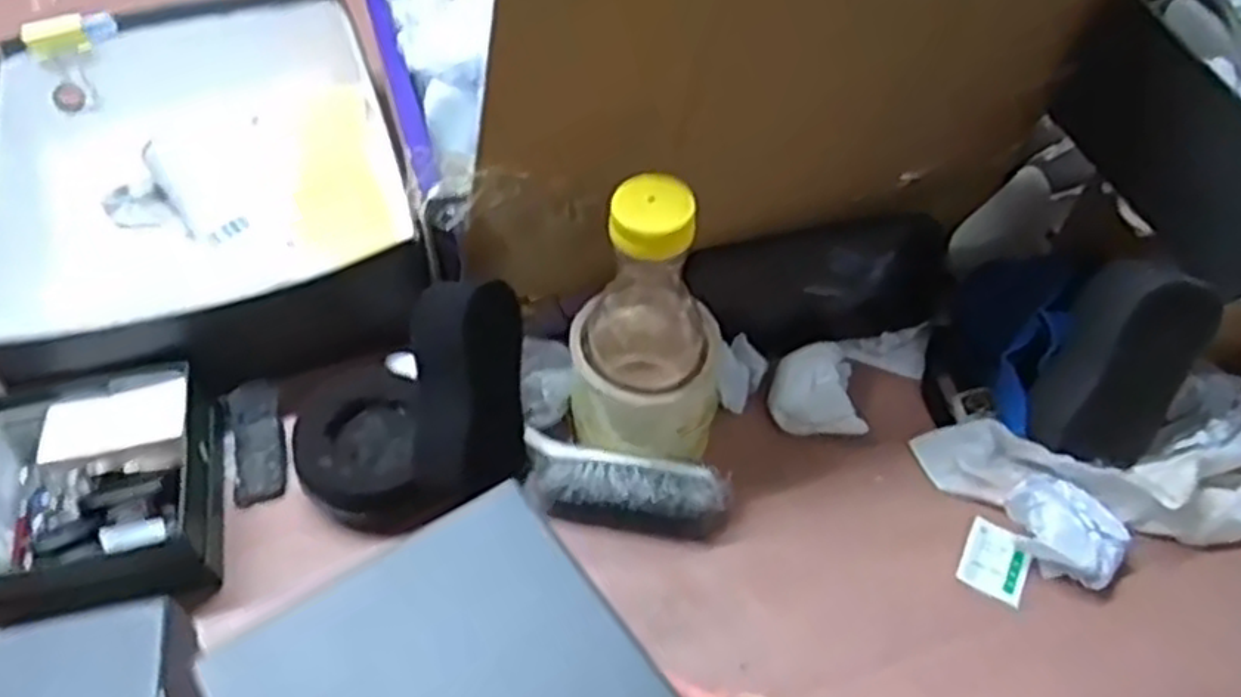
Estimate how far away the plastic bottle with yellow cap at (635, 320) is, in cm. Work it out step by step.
Edge pixels: (653, 174), (644, 458)
Actual size across the line of sight ≈ 15.6 cm
Size in the image = sqrt((653 - 644)^2 + (458 - 174)^2) = 284 px
Focal length ≈ 920 px
Distance = focal length * actual size / size in the image = 920 * 15.6 / 284 = 50.5 cm
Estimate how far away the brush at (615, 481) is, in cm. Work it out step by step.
Edge pixels: (527, 468), (729, 511)
Actual size across the line of sight ≈ 12.0 cm
Size in the image = sqrt((729 - 527)^2 + (511 - 468)^2) = 207 px
Distance = focal length * actual size / size in the image = 920 * 12.0 / 207 = 53.3 cm
